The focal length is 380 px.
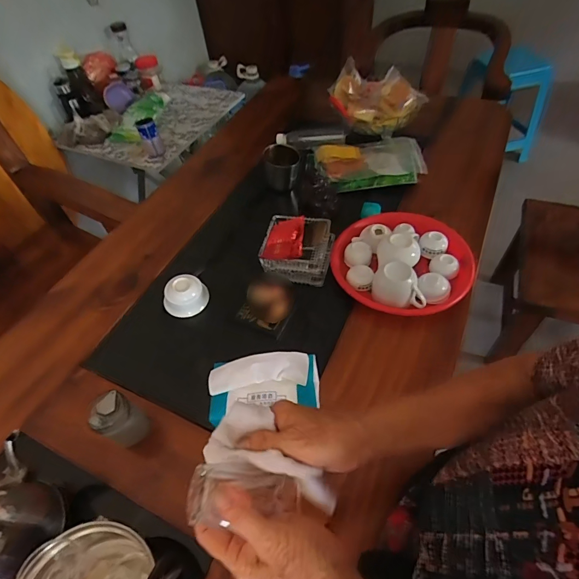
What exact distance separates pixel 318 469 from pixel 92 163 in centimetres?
163.4

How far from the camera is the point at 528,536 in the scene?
8.82 inches

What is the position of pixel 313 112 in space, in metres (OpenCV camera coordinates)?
(0.060, -0.438, 0.930)

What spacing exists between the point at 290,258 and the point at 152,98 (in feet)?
3.75

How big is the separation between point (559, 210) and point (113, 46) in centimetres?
183.6

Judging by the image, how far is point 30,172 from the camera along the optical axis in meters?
1.21

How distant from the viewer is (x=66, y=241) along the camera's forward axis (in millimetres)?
1377

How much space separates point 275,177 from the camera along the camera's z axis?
0.87m

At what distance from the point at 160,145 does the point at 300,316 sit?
96.7 cm

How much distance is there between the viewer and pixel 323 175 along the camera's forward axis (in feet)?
2.76

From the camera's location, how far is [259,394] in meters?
0.53

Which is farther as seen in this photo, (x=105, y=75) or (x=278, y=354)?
(x=105, y=75)

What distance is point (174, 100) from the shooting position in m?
1.52

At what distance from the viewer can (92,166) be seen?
61.08 inches

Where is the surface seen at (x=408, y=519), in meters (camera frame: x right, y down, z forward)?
(0.120, 0.231, 0.378)

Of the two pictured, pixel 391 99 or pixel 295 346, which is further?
pixel 391 99

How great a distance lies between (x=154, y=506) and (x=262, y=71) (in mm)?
2107

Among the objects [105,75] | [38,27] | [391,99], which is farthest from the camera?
[105,75]

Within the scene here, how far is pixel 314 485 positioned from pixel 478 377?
0.18 meters

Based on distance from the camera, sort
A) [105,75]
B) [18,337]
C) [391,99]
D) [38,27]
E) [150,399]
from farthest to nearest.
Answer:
[105,75], [38,27], [391,99], [18,337], [150,399]

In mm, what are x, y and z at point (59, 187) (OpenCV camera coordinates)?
(-663, -295, 1085)

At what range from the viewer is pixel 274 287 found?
69.1cm

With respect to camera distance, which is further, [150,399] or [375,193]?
[375,193]
